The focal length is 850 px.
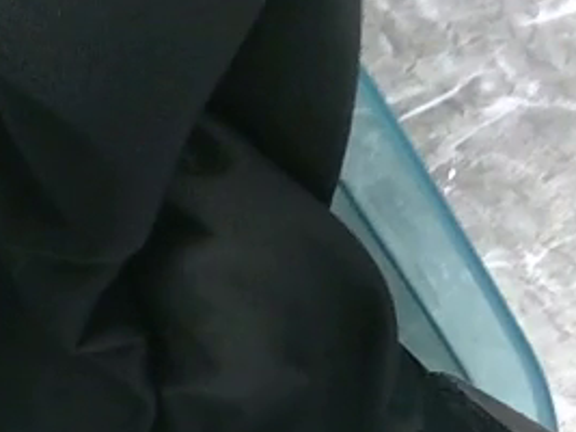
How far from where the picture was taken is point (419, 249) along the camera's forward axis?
15.9cm

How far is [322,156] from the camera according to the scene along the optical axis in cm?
14.5

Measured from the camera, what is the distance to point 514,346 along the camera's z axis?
172 mm

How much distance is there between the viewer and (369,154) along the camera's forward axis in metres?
0.15

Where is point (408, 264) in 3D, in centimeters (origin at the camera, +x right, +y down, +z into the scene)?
(2.2, 0.9, 16.0)

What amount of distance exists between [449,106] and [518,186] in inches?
1.36

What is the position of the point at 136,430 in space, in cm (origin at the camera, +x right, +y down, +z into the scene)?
(-3.5, 4.9, 18.9)

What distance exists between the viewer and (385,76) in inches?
9.26

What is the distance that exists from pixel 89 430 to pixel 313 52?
0.357ft

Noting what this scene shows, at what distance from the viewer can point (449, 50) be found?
0.24 m

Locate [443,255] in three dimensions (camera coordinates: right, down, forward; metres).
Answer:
(0.029, 0.008, 0.160)

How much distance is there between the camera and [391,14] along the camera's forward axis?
0.756 feet

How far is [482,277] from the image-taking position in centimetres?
16.4

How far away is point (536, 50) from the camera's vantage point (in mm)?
245
